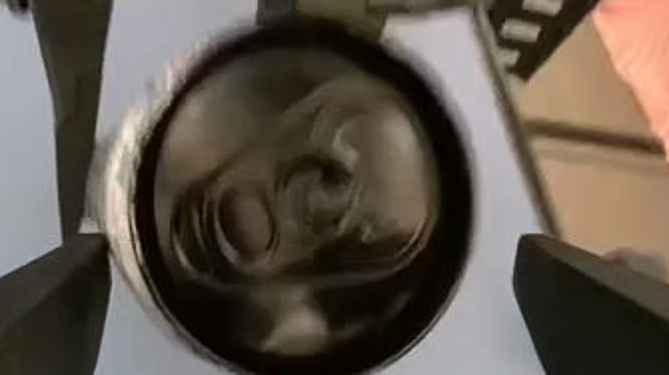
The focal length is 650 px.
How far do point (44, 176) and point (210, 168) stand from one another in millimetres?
277

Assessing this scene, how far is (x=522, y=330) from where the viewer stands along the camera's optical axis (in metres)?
0.413

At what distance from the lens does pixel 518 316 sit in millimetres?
418

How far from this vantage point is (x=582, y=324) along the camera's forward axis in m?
0.094

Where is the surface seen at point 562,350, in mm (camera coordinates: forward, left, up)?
(99, -32, -23)

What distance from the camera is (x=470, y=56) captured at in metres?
0.549

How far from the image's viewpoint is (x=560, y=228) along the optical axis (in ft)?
1.514

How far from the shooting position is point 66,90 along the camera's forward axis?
0.584 feet

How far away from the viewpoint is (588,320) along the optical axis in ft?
0.304

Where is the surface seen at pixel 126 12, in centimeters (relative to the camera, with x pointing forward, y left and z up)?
(44.3, 14.9, 12.5)

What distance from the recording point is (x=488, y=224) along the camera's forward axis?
0.451 metres

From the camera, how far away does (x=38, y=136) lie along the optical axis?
1.159 ft

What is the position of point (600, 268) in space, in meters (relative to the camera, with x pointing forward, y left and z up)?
(0.095, -0.036, -0.011)

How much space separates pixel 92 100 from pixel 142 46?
0.869 feet
